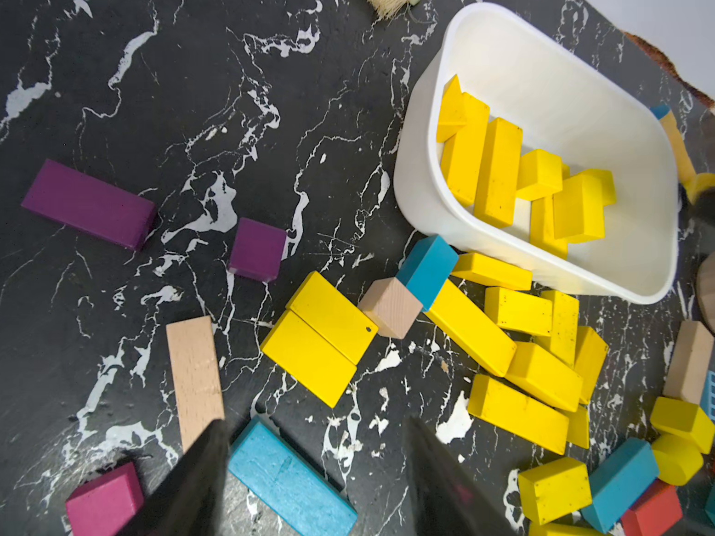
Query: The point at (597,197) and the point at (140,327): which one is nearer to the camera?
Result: the point at (140,327)
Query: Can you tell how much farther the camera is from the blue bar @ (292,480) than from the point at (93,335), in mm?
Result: 26 mm
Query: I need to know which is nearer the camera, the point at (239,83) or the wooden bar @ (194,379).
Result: the wooden bar @ (194,379)
